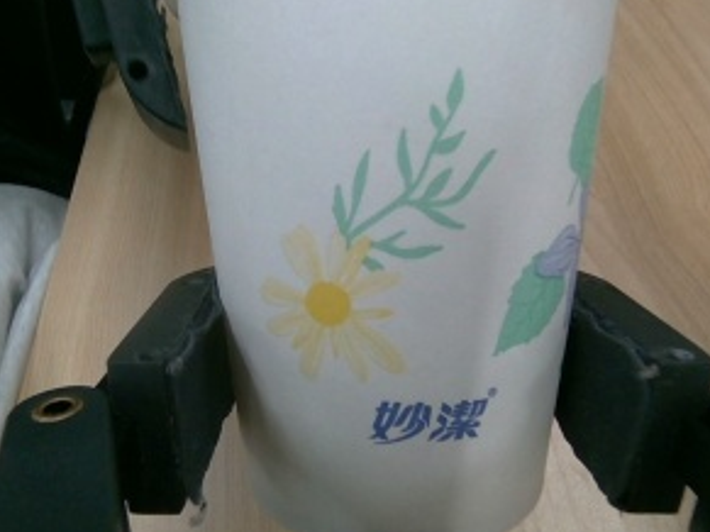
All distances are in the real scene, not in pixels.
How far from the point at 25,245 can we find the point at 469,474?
27.8 cm

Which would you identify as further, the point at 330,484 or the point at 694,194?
the point at 694,194

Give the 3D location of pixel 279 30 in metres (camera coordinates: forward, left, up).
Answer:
(0.056, 0.008, 0.025)

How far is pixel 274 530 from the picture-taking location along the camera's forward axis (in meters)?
0.174

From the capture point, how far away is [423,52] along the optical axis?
0.054m

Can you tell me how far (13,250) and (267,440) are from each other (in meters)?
0.246

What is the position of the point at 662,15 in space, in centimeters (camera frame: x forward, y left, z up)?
(31.3, -17.8, 14.5)

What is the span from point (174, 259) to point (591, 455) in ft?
0.693

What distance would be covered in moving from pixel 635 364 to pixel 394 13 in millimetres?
52

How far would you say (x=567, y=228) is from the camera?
6.9cm

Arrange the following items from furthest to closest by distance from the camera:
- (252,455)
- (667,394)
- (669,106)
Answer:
1. (669,106)
2. (252,455)
3. (667,394)

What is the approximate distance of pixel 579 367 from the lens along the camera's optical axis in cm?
8.2

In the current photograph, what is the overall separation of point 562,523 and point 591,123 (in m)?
0.144

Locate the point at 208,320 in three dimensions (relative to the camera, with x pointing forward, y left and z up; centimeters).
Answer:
(7.6, 2.1, -0.8)

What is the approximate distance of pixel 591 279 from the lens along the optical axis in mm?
91

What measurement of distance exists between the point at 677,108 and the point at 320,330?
0.272 meters

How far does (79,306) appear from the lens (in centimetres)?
24.0

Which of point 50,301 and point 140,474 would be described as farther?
point 50,301

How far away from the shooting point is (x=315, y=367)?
0.233ft

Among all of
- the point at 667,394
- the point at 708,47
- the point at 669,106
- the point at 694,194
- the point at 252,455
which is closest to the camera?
the point at 667,394

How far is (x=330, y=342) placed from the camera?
69 mm

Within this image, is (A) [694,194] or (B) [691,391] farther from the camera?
(A) [694,194]

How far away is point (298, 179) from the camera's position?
0.202 ft
